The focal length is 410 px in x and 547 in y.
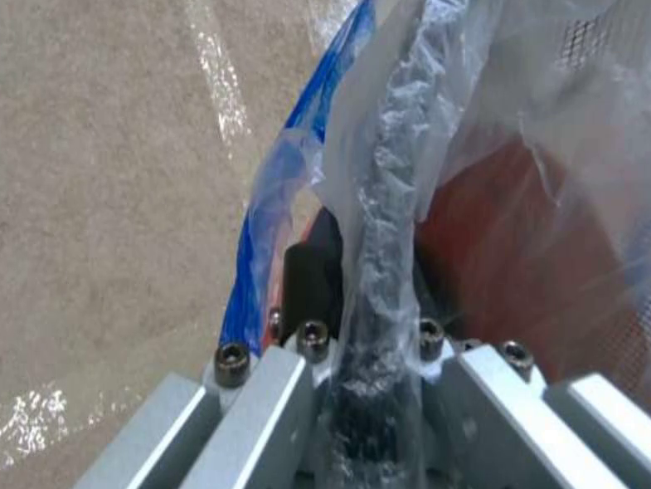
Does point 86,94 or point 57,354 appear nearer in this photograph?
point 57,354

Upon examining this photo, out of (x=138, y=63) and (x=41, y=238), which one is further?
(x=138, y=63)

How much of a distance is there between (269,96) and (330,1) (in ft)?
0.484

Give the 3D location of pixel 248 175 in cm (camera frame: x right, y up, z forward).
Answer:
(-9.6, 6.5, 50.5)

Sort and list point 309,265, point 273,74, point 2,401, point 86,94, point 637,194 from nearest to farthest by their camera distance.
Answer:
point 309,265, point 637,194, point 2,401, point 86,94, point 273,74

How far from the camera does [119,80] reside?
47.7cm

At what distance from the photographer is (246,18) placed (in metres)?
0.578

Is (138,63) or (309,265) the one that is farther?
(138,63)

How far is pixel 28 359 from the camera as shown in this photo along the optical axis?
36.4 centimetres

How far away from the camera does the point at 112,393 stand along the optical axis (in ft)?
1.254

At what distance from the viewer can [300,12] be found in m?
0.621

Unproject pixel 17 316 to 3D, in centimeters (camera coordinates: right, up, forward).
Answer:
(-29.1, -5.1, 37.0)

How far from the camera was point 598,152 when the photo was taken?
173 millimetres

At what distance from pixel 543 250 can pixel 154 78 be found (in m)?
0.464

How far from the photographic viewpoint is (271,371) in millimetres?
86

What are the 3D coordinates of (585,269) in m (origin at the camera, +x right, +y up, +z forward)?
(0.117, -0.008, 0.188)

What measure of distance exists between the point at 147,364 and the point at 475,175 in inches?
13.53

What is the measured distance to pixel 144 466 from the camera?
0.070 metres

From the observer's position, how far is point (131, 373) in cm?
39.3

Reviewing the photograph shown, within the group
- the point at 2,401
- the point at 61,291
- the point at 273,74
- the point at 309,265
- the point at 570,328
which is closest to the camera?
the point at 309,265

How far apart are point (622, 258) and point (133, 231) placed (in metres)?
0.422

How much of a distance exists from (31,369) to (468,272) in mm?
384

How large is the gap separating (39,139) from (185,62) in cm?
18.5
